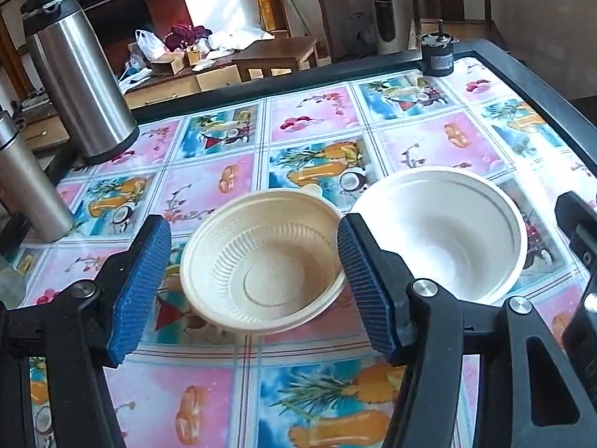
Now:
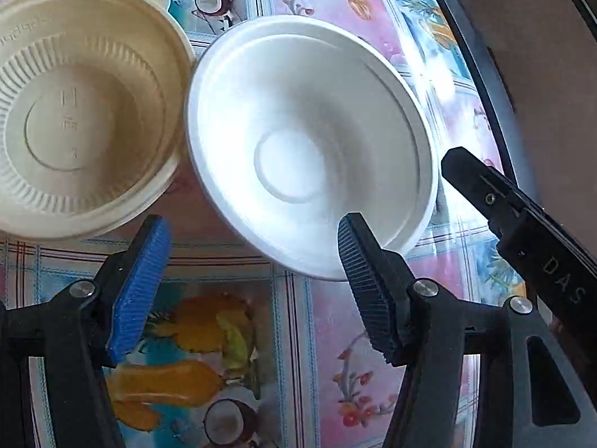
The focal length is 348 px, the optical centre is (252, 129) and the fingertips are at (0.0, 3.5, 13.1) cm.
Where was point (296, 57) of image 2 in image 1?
[412, 198]
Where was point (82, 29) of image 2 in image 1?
[270, 221]
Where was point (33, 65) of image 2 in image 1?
[242, 249]
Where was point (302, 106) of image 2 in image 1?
[429, 229]
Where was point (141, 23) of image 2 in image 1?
[308, 209]
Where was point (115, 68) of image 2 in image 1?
[298, 241]
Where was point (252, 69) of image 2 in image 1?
[387, 215]
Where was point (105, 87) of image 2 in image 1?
[293, 253]
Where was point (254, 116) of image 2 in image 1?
[397, 245]
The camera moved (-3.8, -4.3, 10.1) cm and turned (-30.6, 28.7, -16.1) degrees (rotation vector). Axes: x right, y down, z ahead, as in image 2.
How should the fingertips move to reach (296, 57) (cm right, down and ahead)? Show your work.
Same point in image 1: (412, 198)
Lens distortion: too large to triangulate
Depth by eye ≈ 20.5 cm
Right of the camera ≈ 2.6 cm
Down from the camera ≈ -4.4 cm
From the fingertips = (right, down, depth) − fingertips = (2.6, -4.4, 20.5) − (0.0, 3.5, 13.1) = (2.6, -7.9, 7.4) cm
Would the fingertips close on that exact spot? no
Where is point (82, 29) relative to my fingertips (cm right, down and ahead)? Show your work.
Same point in image 1: (270, 221)
Lens distortion: too large to triangulate
Depth by eye ≈ 18.6 cm
Right of the camera ≈ -10.3 cm
Down from the camera ≈ -6.0 cm
From the fingertips = (right, down, depth) − fingertips = (-10.3, -6.0, 18.6) − (0.0, 3.5, 13.1) = (-10.3, -9.5, 5.5) cm
Would the fingertips close on that exact spot? no
